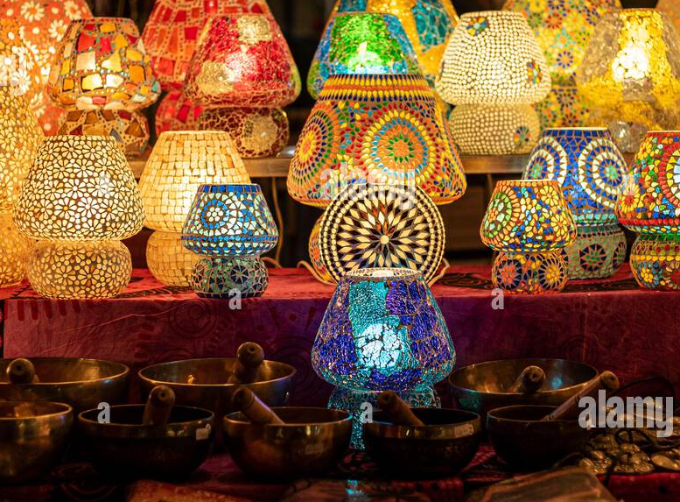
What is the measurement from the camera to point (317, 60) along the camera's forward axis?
3.78 metres

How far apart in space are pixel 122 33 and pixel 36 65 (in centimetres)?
35

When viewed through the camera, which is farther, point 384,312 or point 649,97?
point 649,97

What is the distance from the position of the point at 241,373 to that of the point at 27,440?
1.69ft

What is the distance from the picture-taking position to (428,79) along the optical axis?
3937mm

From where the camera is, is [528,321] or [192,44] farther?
[192,44]

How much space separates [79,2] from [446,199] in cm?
129

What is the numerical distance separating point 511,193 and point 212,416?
949 mm

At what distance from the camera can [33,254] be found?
323 cm

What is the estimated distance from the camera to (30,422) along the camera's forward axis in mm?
2611

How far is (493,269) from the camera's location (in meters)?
3.23

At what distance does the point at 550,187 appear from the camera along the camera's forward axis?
125 inches

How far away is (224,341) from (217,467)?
0.42 m

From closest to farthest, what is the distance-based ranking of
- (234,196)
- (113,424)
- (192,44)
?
(113,424) → (234,196) → (192,44)

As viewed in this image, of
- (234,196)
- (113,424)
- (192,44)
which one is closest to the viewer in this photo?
(113,424)

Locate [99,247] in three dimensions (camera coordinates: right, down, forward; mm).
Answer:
(-602, -9, 3217)

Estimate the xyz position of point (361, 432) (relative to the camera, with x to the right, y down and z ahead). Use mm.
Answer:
(48, 411, 2910)

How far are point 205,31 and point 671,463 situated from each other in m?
1.87

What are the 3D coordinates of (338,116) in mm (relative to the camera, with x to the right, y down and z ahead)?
(-5, -356, 3380)

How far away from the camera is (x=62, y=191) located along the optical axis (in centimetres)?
310

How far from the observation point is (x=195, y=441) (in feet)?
8.76

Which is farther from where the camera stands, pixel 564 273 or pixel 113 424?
pixel 564 273

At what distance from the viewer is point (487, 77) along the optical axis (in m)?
3.57
